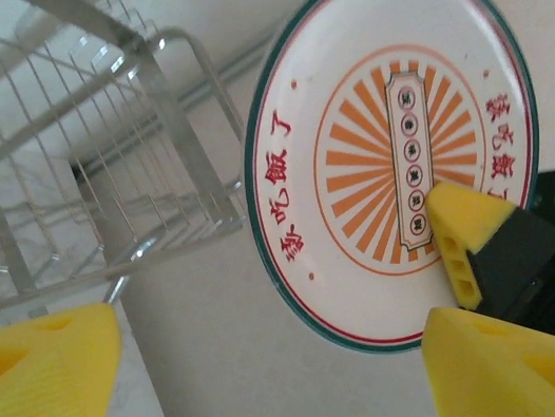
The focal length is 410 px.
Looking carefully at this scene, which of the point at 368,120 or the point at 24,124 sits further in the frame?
the point at 24,124

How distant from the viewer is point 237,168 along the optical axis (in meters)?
0.751

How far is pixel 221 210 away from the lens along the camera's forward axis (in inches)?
17.29

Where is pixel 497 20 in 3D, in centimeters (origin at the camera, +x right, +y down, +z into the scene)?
(11.2, -9.6, 20.8)

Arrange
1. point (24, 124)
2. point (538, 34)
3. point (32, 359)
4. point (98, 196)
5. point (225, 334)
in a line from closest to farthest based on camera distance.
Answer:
point (32, 359), point (538, 34), point (24, 124), point (225, 334), point (98, 196)

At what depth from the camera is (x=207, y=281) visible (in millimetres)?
761

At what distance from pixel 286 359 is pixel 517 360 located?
67.6 centimetres

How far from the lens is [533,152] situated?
0.229 meters

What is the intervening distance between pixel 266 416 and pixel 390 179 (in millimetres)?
635

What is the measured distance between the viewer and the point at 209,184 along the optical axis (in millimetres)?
443

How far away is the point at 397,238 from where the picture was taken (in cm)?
20.6

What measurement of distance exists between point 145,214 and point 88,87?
1.194ft

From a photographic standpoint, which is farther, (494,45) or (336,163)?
(494,45)

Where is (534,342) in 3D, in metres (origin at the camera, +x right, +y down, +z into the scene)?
(0.046, 0.024, 0.075)

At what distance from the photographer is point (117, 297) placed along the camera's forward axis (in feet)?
1.638

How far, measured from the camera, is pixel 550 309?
0.680 ft

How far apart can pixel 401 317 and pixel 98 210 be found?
2.408 ft

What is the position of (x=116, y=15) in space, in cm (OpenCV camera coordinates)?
(-21.0, -25.2, 52.4)

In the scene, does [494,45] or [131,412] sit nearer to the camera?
[494,45]

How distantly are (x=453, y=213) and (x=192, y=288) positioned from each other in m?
0.634

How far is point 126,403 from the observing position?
649 mm

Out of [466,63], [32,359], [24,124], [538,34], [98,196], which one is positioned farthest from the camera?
[98,196]

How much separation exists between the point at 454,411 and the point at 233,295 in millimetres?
680
